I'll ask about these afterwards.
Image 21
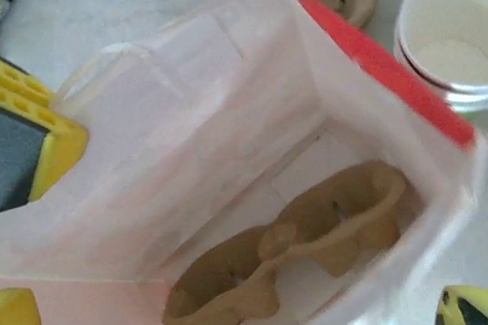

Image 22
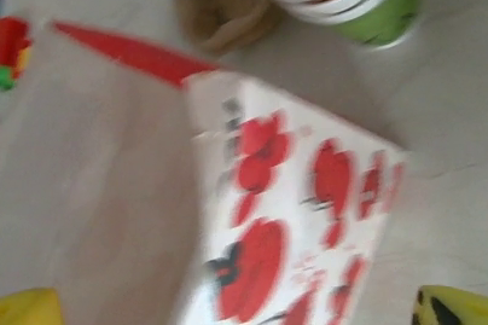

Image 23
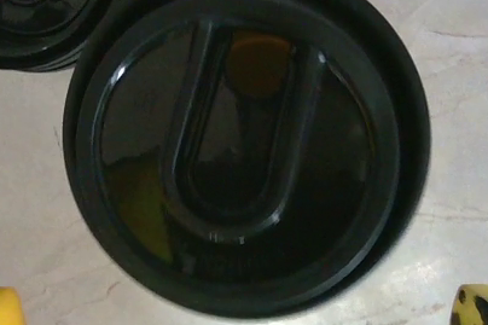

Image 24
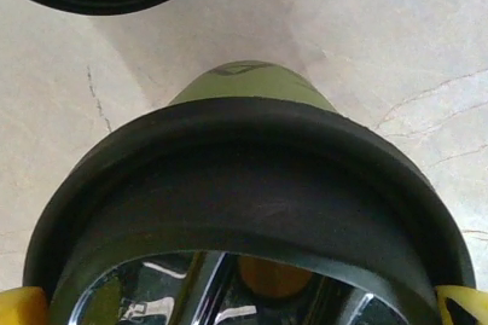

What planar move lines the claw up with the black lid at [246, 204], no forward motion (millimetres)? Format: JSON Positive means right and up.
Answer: {"right_mm": 1, "up_mm": 32}
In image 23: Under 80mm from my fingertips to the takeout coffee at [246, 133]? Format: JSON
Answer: {"estimate": true}
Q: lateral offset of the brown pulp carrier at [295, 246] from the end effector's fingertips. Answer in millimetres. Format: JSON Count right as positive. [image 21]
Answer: {"right_mm": 45}
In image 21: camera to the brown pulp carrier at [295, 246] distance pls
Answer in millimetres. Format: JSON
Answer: {"estimate_mm": 337}
